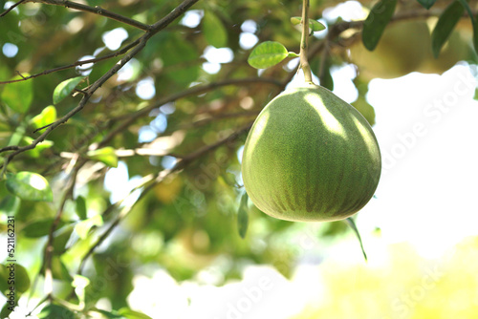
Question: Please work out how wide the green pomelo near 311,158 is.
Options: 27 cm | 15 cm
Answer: 15 cm

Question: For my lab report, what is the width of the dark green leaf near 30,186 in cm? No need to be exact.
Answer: 3 cm.

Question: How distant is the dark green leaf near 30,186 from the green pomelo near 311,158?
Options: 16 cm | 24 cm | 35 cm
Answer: 35 cm

